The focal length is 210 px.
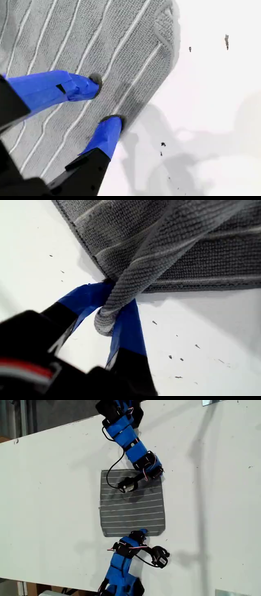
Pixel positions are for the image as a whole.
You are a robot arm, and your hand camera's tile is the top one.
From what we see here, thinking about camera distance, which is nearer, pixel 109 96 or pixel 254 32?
pixel 254 32

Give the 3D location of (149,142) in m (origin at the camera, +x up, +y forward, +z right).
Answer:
(-0.036, 0.168, 0.016)

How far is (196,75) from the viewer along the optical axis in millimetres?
142

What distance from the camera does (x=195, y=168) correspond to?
0.153 meters

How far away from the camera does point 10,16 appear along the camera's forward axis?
0.189m

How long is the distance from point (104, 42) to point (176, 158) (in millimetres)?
102

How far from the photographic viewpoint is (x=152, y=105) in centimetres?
15.9

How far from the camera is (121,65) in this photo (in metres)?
0.150

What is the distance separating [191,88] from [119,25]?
6.6 cm

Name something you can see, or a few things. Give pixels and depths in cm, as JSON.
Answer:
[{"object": "towel", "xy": [54, 32], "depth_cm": 16.9}]

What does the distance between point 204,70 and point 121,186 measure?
0.418 ft

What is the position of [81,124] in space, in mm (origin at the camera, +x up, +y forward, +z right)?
(-22, 178, -42)

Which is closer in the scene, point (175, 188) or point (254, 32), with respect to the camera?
point (254, 32)

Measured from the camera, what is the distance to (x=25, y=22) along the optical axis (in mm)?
181

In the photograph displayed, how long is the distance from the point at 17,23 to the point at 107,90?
10.5cm

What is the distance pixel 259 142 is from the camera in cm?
13.1

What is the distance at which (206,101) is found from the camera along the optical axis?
141mm
